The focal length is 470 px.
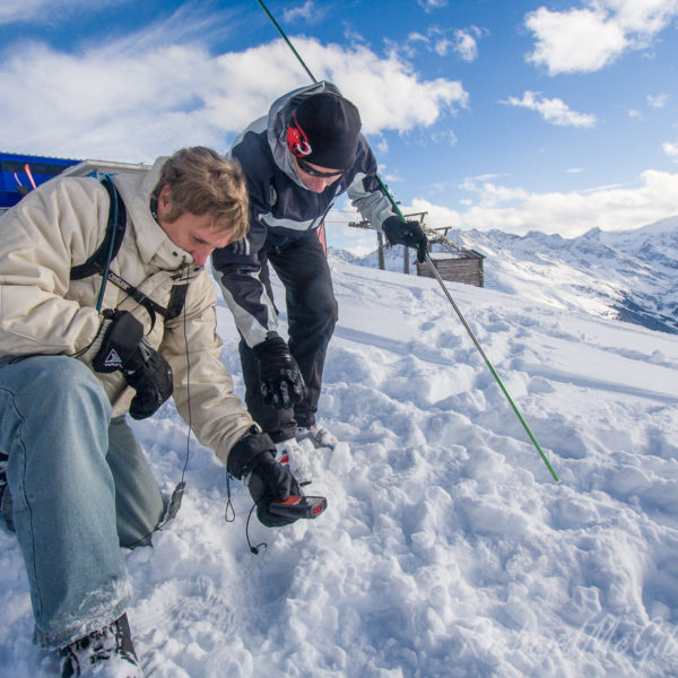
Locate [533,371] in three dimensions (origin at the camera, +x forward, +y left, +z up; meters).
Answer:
(4.17, -1.75, -0.29)

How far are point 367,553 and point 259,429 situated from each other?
28.4 inches

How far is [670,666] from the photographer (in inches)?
58.2

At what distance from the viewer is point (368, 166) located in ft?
10.9

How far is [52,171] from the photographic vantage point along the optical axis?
11133 millimetres

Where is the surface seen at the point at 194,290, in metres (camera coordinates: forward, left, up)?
(2.20, 0.68, 0.23)

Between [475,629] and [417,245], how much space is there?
9.33 ft

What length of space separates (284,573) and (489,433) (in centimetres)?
155

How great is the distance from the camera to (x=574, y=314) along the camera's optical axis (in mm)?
6492

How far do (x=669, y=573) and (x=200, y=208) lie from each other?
2339 mm

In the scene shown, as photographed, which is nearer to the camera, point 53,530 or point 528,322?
point 53,530

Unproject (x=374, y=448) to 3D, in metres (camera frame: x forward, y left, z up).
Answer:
(2.78, -0.21, -0.65)

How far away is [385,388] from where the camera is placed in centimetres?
379

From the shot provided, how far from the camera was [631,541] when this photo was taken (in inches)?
76.9

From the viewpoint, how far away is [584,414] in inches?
124

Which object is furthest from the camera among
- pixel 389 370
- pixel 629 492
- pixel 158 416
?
pixel 389 370

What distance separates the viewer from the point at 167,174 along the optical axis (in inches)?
72.9

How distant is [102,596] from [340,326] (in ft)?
14.9

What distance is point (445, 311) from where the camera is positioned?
6277 mm

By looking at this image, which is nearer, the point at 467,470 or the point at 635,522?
the point at 635,522

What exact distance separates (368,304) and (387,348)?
6.80ft

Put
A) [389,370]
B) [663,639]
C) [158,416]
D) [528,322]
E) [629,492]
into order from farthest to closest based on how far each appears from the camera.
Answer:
[528,322] → [389,370] → [158,416] → [629,492] → [663,639]

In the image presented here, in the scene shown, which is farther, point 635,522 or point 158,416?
point 158,416
